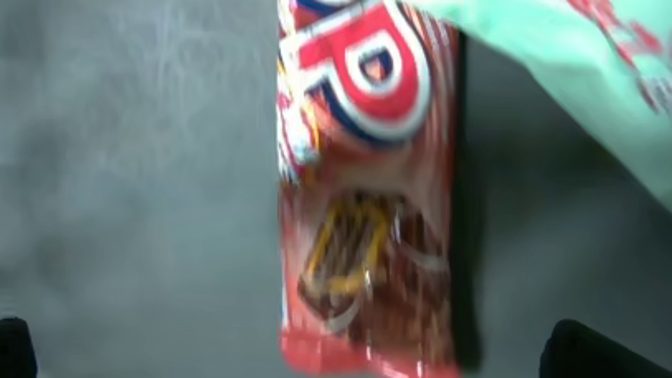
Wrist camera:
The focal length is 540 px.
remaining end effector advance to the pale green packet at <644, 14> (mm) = 27
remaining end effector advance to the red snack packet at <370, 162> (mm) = 43
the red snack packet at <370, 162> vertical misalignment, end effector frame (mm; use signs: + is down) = -16
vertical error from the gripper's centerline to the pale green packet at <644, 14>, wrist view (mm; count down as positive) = -54
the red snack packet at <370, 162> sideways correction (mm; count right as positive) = 21
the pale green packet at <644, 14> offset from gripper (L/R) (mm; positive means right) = 66
